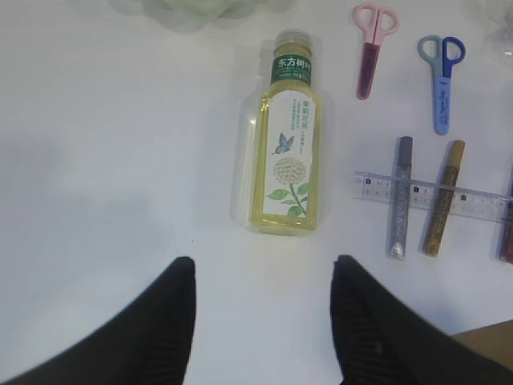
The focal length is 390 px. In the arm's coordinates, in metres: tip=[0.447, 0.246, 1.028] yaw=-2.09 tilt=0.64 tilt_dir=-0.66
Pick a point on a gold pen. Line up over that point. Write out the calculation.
Gold pen: pixel (444, 200)
Going straight down, the gripper lands at: (230, 285)
Error right in the image ≈ 0.215 m
Error up in the image ≈ 0.086 m
Image right, in the arm's axes = (cos(yaw), sin(yaw)) = (cos(-2.09), sin(-2.09)) = (-0.496, -0.868)
Image up, in the arm's axes = (-sin(yaw), cos(yaw)) = (0.868, -0.496)
Move = error right × image right + error up × image up = 0.215 × (-0.496, -0.868) + 0.086 × (0.868, -0.496) = (-0.032, -0.229) m
Target = tip + move = (0.447, 0.246) + (-0.032, -0.229) = (0.415, 0.017) m
Length of the move = √((-0.032)² + (-0.229)²) = 0.231 m
Lined up to begin with (within 0.02 m)? 0.231 ≥ 0.02, so no
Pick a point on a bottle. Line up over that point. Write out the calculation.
Bottle: pixel (285, 188)
Going straight down, the gripper lands at: (230, 285)
Error right in the image ≈ 0.043 m
Error up in the image ≈ 0.081 m
Image right, in the arm's axes = (cos(yaw), sin(yaw)) = (cos(-2.09), sin(-2.09)) = (-0.496, -0.868)
Image up, in the arm's axes = (-sin(yaw), cos(yaw)) = (0.868, -0.496)
Move = error right × image right + error up × image up = 0.043 × (-0.496, -0.868) + 0.081 × (0.868, -0.496) = (0.049, -0.077) m
Target = tip + move = (0.447, 0.246) + (0.049, -0.077) = (0.496, 0.169) m
Length of the move = √(0.049² + (-0.077)²) = 0.091 m
Lined up to begin with (within 0.02 m)? 0.091 ≥ 0.02, so no
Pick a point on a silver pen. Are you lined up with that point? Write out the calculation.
Silver pen: pixel (403, 170)
Going straight down, the gripper lands at: (230, 285)
Error right in the image ≈ 0.176 m
Error up in the image ≈ 0.117 m
Image right, in the arm's axes = (cos(yaw), sin(yaw)) = (cos(-2.09), sin(-2.09)) = (-0.496, -0.868)
Image up, in the arm's axes = (-sin(yaw), cos(yaw)) = (0.868, -0.496)
Move = error right × image right + error up × image up = 0.176 × (-0.496, -0.868) + 0.117 × (0.868, -0.496) = (0.014, -0.211) m
Target = tip + move = (0.447, 0.246) + (0.014, -0.211) = (0.461, 0.035) m
Length of the move = √(0.014² + (-0.211)²) = 0.211 m
Lined up (within 0.02 m)? 0.211 ≥ 0.02, so no
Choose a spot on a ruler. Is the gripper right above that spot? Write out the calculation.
Ruler: pixel (470, 204)
Going straight down, the gripper lands at: (230, 285)
Error right in the image ≈ 0.243 m
Error up in the image ≈ 0.082 m
Image right, in the arm's axes = (cos(yaw), sin(yaw)) = (cos(-2.09), sin(-2.09)) = (-0.496, -0.868)
Image up, in the arm's axes = (-sin(yaw), cos(yaw)) = (0.868, -0.496)
Move = error right × image right + error up × image up = 0.243 × (-0.496, -0.868) + 0.082 × (0.868, -0.496) = (-0.049, -0.252) m
Target = tip + move = (0.447, 0.246) + (-0.049, -0.252) = (0.398, -0.006) m
Length of the move = √((-0.049)² + (-0.252)²) = 0.257 m
Lined up (within 0.02 m)? 0.257 ≥ 0.02, so no
